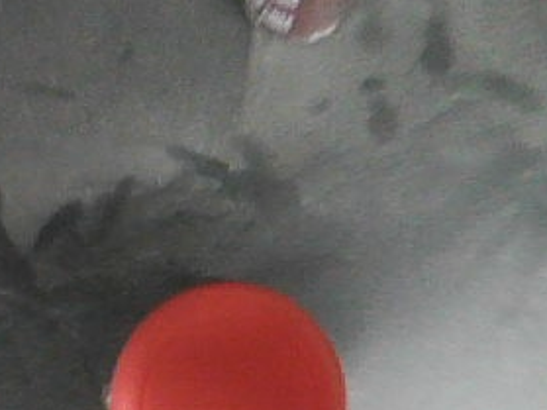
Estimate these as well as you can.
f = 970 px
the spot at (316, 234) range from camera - 24.3 cm.
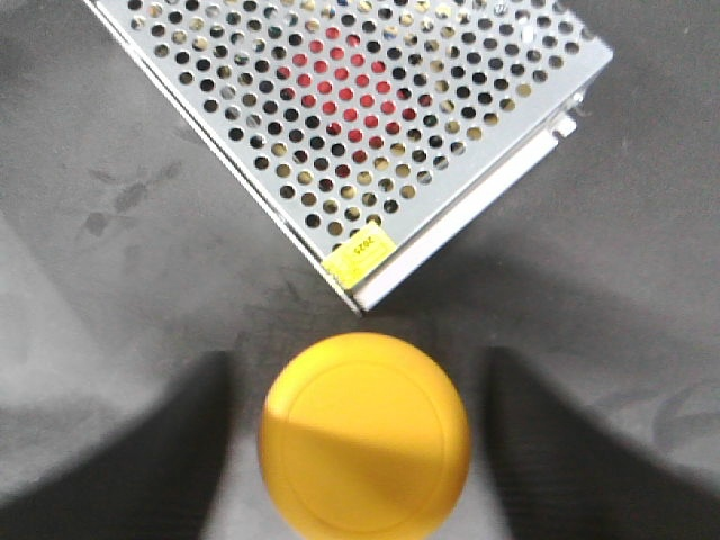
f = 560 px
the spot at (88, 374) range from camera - 18.6 cm.
